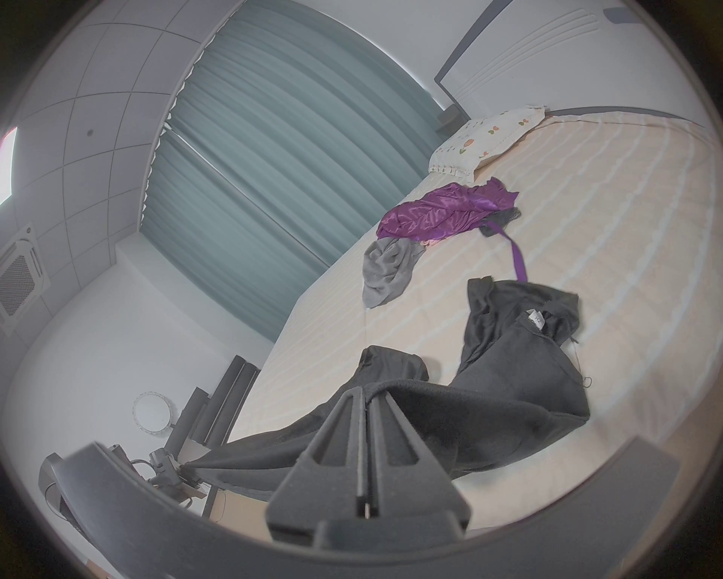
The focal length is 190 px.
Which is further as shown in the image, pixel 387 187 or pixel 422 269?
pixel 387 187

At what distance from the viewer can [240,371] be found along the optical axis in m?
2.18

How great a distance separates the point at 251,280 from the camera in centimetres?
211.7

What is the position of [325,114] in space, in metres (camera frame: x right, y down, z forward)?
(-0.281, -1.358, 1.184)

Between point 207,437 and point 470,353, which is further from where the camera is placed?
point 207,437

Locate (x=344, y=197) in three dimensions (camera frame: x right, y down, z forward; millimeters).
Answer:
(-144, -783, 1557)

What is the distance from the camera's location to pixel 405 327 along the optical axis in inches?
15.78

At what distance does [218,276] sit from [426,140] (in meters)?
2.67

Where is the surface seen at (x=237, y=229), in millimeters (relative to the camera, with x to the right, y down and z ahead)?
(-1281, -627, 1765)

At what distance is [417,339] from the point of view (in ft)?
1.16

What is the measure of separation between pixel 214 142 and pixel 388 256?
6.821 feet

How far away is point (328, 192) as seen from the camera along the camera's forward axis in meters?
1.54

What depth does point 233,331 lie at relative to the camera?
2.37 m

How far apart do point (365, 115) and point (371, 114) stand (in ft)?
0.15

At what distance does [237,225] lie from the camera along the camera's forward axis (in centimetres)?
174.4

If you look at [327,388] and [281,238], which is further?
[281,238]

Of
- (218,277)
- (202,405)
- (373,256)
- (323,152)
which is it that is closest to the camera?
(373,256)

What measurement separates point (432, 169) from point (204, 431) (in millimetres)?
3123

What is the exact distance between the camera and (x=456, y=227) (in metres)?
0.46

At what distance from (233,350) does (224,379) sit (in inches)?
16.16

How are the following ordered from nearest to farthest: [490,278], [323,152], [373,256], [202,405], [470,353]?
[470,353], [490,278], [373,256], [323,152], [202,405]

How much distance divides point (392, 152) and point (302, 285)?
5.146 feet

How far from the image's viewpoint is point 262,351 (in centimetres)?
253.0
